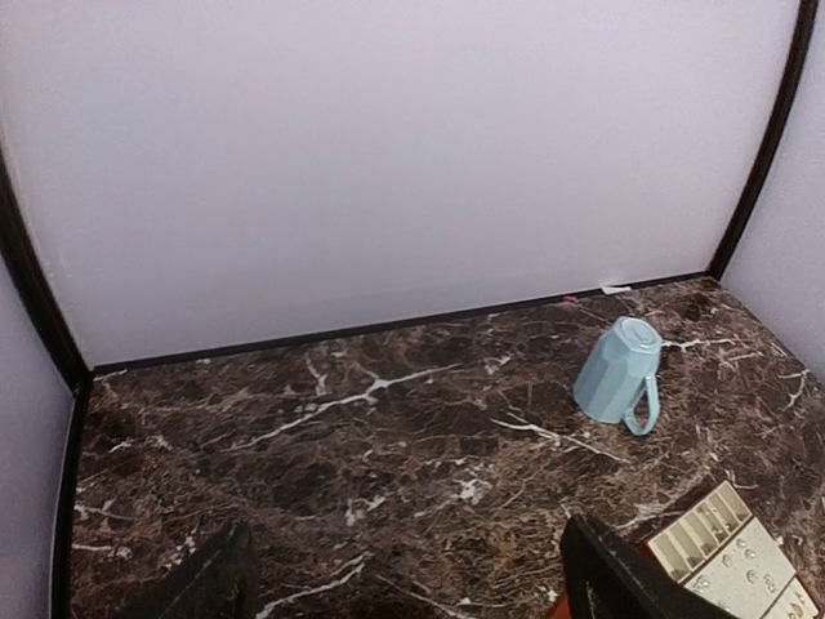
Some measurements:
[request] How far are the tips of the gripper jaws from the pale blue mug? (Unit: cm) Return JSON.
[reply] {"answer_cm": 41.3}
